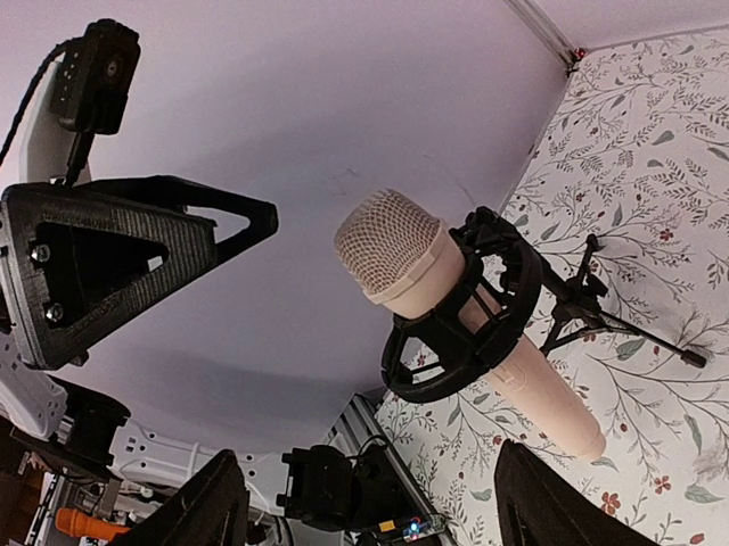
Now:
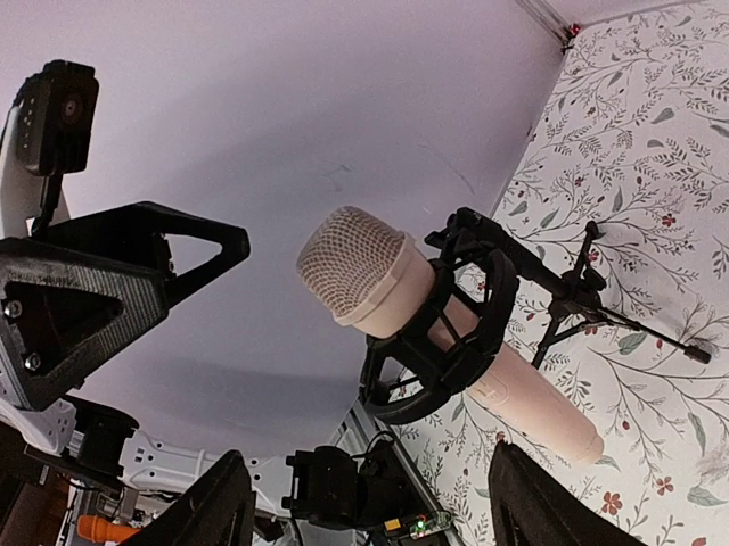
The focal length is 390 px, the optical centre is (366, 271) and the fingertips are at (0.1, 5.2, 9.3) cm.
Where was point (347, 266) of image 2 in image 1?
[389, 242]
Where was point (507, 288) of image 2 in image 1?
[535, 272]
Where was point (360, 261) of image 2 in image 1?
[401, 238]
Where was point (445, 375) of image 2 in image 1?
[480, 349]
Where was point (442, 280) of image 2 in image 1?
[473, 264]
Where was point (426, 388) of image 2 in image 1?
[455, 366]
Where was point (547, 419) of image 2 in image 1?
[557, 412]
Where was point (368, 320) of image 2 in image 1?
[403, 297]
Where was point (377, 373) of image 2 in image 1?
[400, 357]
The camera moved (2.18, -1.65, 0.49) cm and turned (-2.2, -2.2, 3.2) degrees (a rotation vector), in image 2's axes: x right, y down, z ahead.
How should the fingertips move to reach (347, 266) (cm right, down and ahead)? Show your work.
In image 1: (389, 242)
Lens distortion: small
With the camera's turn undone = (389, 242) rotated by (2.2, 2.2, -3.2) degrees = (402, 225)
Parallax in x = 402 - 347 = 55 px
Pixels from centre = 402 - 366 = 36 px
Depth = (focal length · move right - pixels from centre · move ahead) / parallax = (390 · 2.18 - 36 · 0.49) / 55 = (850.2 - 17.64) / 55 = 832.56 / 55 = 15.1 cm
Right of the camera = (x - centre x) · depth / focal length = (347 - 366) · 15.1 / 390 = -0.7 cm
Down from the camera = (y - centre y) · depth / focal length = (266 - 271) · 15.1 / 390 = -0.2 cm
From the fingertips = (right, down, depth) - fingertips = (-0.7, -0.2, 15.1) - (0.1, 5.2, 9.3) = (-0.8, -5.4, 5.8) cm
Between the fingers? no
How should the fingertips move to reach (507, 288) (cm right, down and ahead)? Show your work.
In image 1: (535, 272)
Lens distortion: too large to triangulate
Estimated depth ≈ 14.8 cm
Right of the camera ≈ 5.6 cm
Down from the camera ≈ 0.7 cm
From the fingertips = (right, down, depth) - fingertips = (5.6, 0.7, 14.8) - (0.1, 5.2, 9.3) = (5.5, -4.5, 5.5) cm
Between the fingers? no
